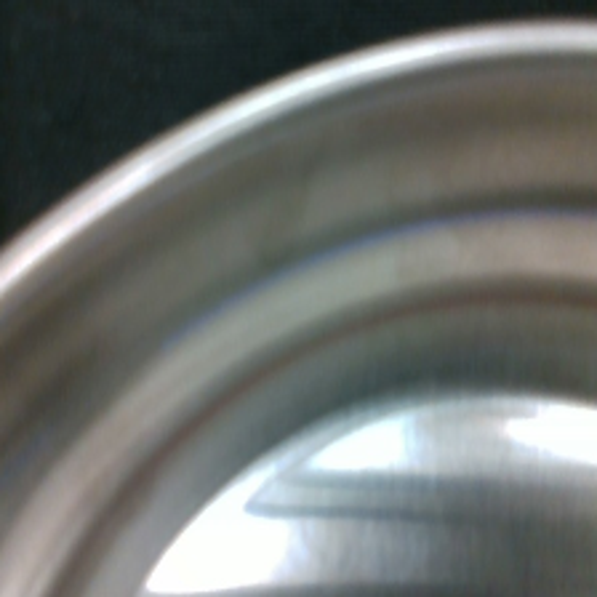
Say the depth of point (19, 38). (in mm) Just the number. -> 68
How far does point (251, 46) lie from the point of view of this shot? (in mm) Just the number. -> 68
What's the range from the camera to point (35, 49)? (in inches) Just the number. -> 2.7
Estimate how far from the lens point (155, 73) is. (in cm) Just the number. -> 6.8
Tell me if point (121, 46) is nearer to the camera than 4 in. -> Yes.
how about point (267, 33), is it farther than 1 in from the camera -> Yes.
